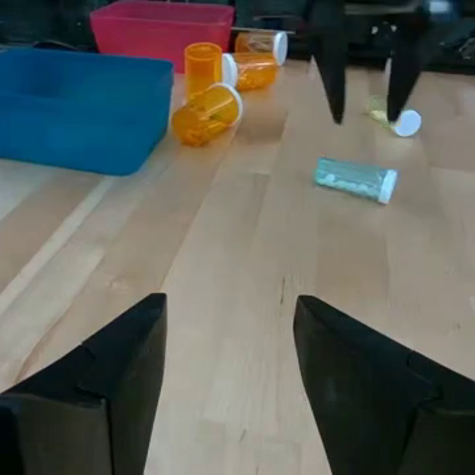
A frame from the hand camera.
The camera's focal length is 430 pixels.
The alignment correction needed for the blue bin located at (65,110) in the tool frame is 11.5 cm to the left and 3.8 cm up.
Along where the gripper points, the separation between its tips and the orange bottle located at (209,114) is 33.9 cm.
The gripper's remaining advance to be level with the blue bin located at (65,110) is 26.3 cm.
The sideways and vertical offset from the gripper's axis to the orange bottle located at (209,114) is 0.4 cm to the right and 3.0 cm up.
